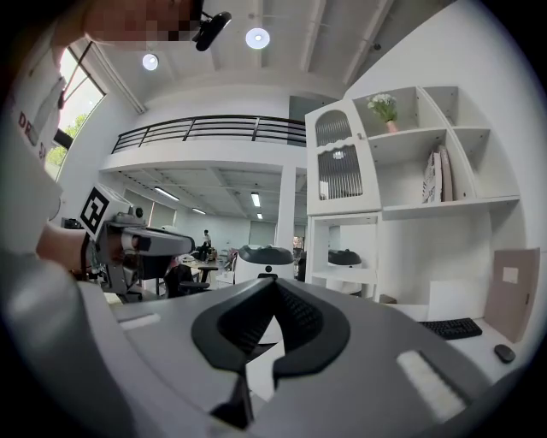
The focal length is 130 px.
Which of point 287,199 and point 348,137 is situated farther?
point 287,199

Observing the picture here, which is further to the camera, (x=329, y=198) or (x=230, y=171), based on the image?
(x=230, y=171)

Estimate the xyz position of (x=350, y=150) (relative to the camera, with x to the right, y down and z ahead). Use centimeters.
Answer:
(32.8, -28.4, 47.9)

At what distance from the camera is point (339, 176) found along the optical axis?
0.501m

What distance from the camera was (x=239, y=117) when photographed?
2.298m

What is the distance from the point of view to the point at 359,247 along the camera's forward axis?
4.300 feet

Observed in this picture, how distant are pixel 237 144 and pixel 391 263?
8.590 ft

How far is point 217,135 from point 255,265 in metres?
2.604

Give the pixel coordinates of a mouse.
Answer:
(504, 352)

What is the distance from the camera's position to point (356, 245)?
1360 millimetres

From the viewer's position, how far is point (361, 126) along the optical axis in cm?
45.4

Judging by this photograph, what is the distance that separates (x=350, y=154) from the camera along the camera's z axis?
478 mm

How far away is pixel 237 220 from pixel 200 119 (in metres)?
3.828

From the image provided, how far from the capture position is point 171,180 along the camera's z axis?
3272 mm

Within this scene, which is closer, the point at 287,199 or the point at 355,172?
the point at 355,172

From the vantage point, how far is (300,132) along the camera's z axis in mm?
2404

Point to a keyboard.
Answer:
[451, 328]

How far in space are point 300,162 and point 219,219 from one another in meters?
4.374

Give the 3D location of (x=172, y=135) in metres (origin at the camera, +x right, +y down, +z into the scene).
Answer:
(-2.371, -1.864, 2.213)
